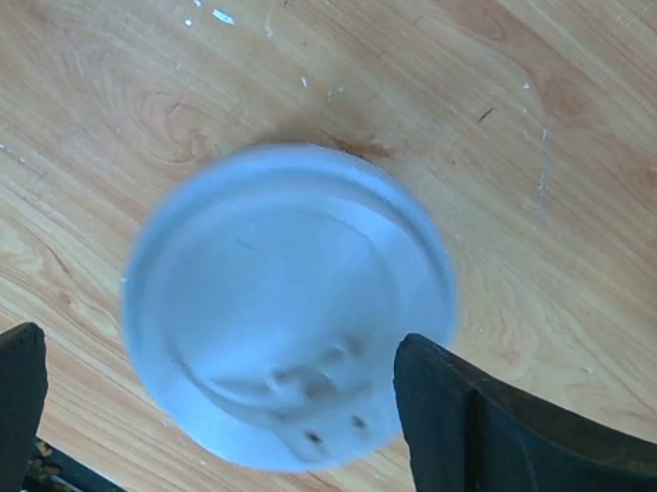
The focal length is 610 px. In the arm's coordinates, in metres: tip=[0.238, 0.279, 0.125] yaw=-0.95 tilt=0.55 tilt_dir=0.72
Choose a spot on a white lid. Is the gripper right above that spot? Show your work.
White lid: pixel (287, 269)
Spot straight below the gripper: (221, 325)
Gap right in the image ≈ 0.017 m
Gap up in the image ≈ 0.014 m
Image right, in the arm's axes = (cos(yaw), sin(yaw)) = (cos(-0.95), sin(-0.95)) = (0.582, -0.813)
Image up, in the arm's axes = (-sin(yaw), cos(yaw)) = (0.813, 0.582)
Move = gap right × image right + gap up × image up = 0.017 × (0.582, -0.813) + 0.014 × (0.813, 0.582) = (0.021, -0.006) m
New position = tip + move = (0.238, 0.279) + (0.021, -0.006) = (0.259, 0.273) m
Distance to move = √(0.021² + (-0.006)²) = 0.022 m
Lined up (within 0.02 m)? 0.022 ≥ 0.02, so no
